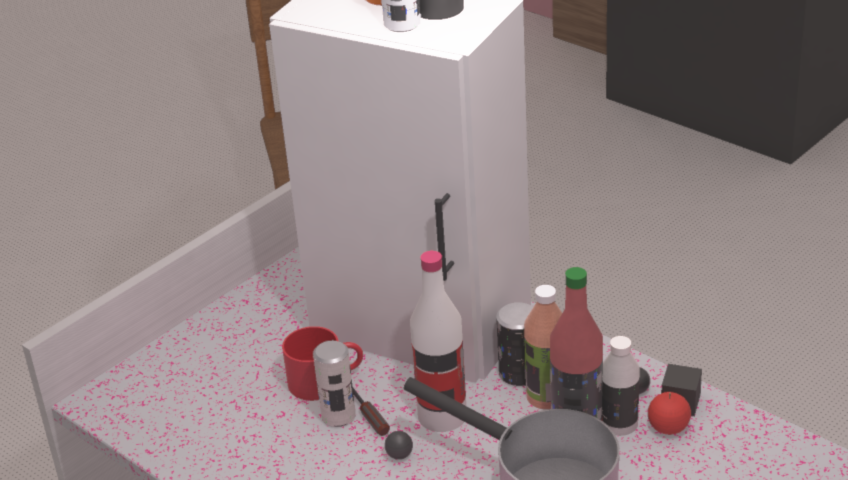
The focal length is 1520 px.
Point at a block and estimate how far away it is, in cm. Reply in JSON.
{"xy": [683, 383], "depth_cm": 229.4}
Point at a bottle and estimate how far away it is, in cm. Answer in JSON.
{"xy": [540, 346], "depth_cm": 227.3}
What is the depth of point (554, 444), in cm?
223.4
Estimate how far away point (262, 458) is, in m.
2.29
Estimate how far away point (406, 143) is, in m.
2.20
